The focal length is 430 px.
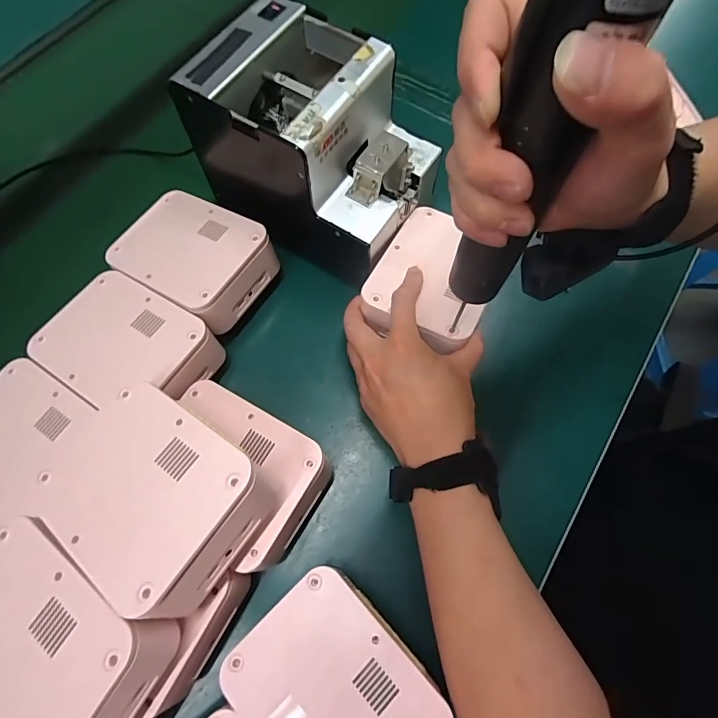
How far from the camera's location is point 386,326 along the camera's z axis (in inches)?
14.56

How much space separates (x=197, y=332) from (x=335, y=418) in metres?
0.136

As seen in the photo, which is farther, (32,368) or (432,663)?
(32,368)

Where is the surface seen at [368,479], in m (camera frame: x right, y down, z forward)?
(0.008, 0.102, 0.358)

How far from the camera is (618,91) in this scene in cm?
13.0

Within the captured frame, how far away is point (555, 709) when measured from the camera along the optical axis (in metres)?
0.234

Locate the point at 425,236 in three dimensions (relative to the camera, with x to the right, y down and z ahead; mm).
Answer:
(61, -112, 392)

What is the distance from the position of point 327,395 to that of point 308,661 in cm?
20.0

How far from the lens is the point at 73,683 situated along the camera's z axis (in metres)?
0.210

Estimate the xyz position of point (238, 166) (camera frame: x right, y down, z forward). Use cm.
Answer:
(-11.2, -17.9, 40.1)

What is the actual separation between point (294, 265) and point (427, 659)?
34.4cm

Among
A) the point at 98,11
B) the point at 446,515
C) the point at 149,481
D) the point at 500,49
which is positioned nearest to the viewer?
the point at 500,49

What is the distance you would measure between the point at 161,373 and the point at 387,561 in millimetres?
224

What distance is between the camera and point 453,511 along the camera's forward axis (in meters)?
0.279

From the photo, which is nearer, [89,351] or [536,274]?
[536,274]

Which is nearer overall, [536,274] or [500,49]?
[500,49]

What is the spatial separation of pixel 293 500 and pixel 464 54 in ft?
0.865

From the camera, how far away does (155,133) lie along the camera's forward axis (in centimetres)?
53.7

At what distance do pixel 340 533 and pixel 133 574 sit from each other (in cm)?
15.6

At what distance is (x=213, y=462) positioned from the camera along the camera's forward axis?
0.817ft

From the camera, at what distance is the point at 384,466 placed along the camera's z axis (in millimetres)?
363

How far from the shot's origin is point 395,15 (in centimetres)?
67.6

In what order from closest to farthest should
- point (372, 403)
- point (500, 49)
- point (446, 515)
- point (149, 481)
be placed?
point (500, 49), point (149, 481), point (446, 515), point (372, 403)
